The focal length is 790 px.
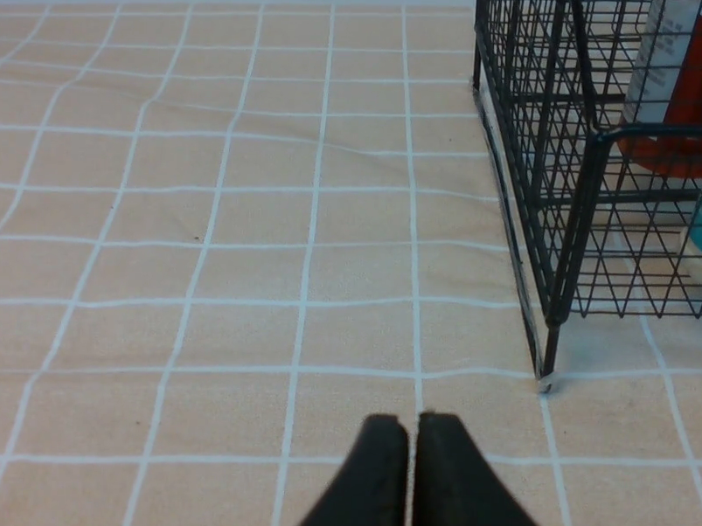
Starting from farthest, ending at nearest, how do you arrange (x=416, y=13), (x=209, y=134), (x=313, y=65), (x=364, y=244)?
(x=416, y=13), (x=313, y=65), (x=209, y=134), (x=364, y=244)

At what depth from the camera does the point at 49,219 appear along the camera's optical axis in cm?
37.9

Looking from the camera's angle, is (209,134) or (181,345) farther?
(209,134)

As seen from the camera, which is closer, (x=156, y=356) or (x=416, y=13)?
(x=156, y=356)

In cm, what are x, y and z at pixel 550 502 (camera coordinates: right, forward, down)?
(6.7, 26.0, 8.0)

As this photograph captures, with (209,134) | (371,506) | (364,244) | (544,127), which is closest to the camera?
(371,506)

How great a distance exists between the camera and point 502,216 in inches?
14.92

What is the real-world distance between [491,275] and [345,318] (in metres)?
0.069

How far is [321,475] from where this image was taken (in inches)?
10.62

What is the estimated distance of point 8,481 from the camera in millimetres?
271

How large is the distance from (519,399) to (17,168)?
10.97 inches

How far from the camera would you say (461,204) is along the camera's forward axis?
38.6cm

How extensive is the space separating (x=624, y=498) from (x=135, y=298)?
0.683ft

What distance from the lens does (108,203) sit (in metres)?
0.389

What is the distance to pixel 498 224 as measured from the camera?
0.374m

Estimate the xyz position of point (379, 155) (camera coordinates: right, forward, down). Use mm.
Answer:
(15, 420, -57)

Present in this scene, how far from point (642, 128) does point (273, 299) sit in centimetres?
17.5

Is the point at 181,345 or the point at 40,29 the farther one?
the point at 40,29

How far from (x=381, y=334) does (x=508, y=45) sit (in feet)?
0.519

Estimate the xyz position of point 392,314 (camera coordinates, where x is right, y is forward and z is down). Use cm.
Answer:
(1.7, 32.8, 2.1)

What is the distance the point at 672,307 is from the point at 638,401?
0.059m

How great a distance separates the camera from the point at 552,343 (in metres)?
0.278

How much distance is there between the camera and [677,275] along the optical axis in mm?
326
